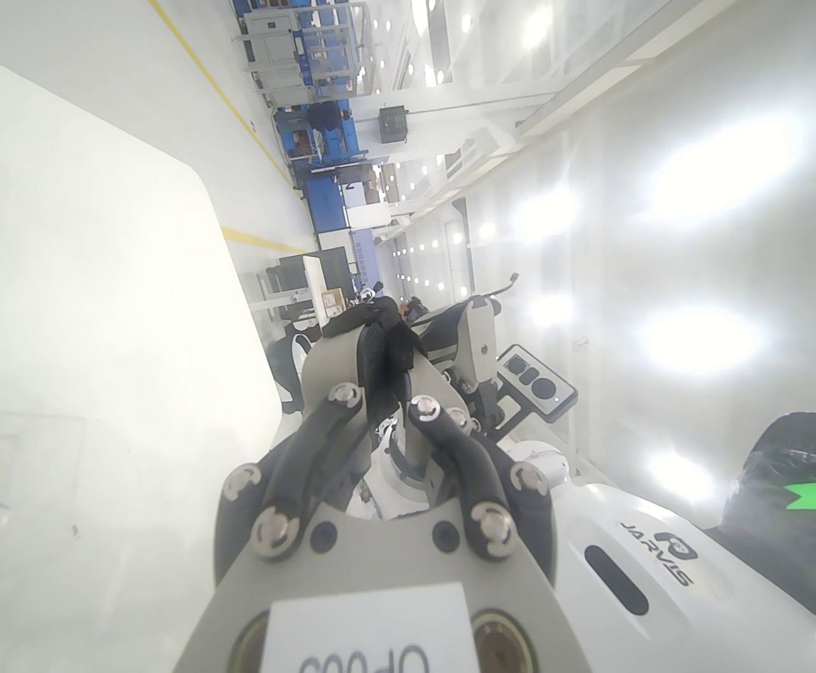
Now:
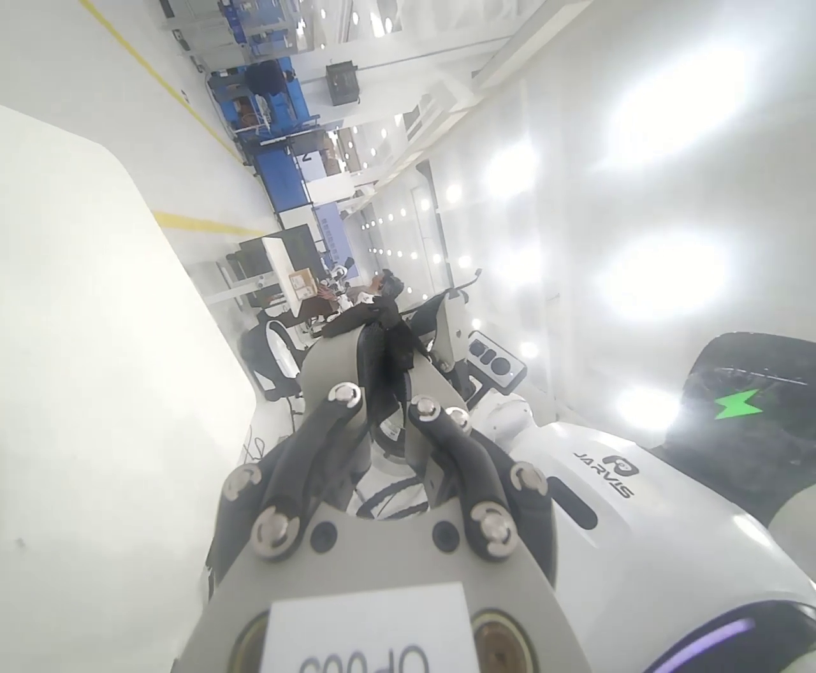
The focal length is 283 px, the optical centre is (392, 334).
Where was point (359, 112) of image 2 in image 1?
[404, 150]
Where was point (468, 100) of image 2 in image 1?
[510, 146]
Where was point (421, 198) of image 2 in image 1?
[453, 232]
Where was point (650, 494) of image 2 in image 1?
[712, 586]
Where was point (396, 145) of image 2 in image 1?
[435, 182]
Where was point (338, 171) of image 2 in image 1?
[377, 200]
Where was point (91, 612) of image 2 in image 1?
[119, 613]
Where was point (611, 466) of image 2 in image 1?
[664, 545]
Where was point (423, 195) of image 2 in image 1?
[456, 230]
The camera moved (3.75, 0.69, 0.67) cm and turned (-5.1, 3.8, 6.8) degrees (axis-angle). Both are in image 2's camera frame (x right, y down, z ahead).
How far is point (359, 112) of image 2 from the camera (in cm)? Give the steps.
Same point in image 1: (404, 150)
Lens distortion: small
Corrected for the turn = (404, 150) rotated by (5.1, -3.8, -6.8) degrees = (361, 112)
Shift in x = 361 - 359 = 2 px, too small to triangulate
Depth by eye ≈ 542.9 cm
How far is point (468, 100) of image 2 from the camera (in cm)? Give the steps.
Same point in image 1: (510, 146)
Lens distortion: small
Corrected for the turn = (510, 146) rotated by (5.1, -3.8, -6.8) degrees = (470, 100)
Shift in x = 470 - 468 = 2 px, too small to triangulate
Depth by eye ≈ 510.8 cm
